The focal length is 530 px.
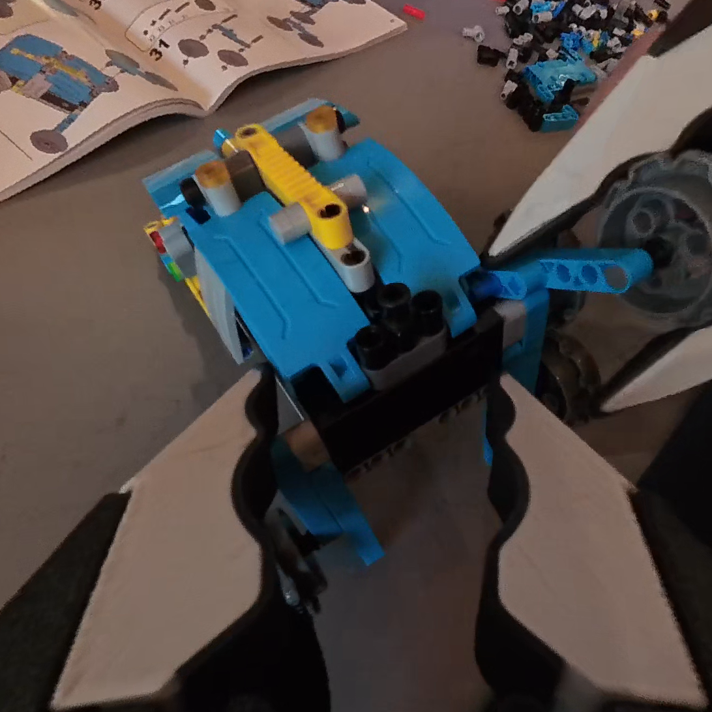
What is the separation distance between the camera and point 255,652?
66 mm

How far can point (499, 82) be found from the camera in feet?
1.30

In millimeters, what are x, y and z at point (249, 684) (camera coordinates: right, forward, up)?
(-14, 67, -45)

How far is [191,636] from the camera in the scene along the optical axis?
6.4 cm

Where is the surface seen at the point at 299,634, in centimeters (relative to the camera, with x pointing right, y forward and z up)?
(-1.9, 17.2, -9.7)

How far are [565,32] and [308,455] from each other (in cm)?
46.9

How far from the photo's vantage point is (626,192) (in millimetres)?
127

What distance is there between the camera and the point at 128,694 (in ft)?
0.19

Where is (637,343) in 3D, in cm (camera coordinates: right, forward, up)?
(15.3, 27.7, 0.4)

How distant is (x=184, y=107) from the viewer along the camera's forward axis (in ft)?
0.98

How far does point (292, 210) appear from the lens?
132 mm

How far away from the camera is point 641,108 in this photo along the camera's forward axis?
0.14 m

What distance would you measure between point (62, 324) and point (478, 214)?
8.72 inches

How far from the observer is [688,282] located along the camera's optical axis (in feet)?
0.40
